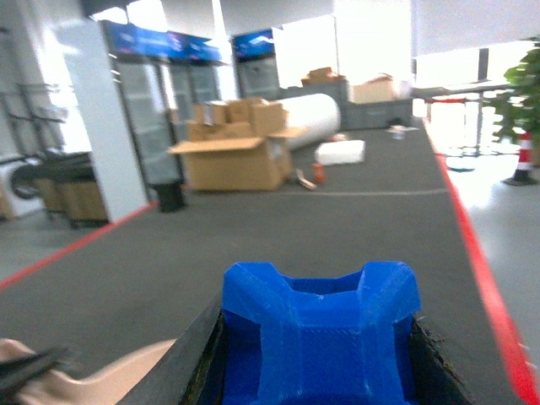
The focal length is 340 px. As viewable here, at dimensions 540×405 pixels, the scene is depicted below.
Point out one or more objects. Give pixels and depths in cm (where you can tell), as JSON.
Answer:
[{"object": "tray", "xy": [110, 380], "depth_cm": 29.7}, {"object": "white roll", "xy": [308, 114]}, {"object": "potted plant", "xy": [519, 96]}]

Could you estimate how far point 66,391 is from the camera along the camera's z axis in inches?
11.40

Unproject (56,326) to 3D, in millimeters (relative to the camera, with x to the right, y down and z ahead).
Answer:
(-501, 266, 767)

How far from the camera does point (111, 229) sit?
134.2 centimetres

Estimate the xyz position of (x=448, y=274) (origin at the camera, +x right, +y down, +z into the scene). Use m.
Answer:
(0.401, 0.152, 0.784)

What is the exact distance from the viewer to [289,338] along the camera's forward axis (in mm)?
66

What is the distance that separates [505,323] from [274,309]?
70.8 cm

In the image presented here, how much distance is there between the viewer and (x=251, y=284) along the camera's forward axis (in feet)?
0.26

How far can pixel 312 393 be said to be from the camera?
0.06 metres

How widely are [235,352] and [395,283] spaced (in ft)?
0.14

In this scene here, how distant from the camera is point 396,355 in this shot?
0.08 m

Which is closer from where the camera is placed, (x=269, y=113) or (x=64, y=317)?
(x=64, y=317)

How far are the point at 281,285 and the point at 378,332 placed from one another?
23mm

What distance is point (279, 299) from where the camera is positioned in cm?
7.2

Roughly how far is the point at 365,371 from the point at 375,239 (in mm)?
972

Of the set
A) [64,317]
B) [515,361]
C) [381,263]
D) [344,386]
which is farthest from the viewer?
[64,317]

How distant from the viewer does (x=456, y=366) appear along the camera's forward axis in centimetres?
6.6

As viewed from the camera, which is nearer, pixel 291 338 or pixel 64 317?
pixel 291 338
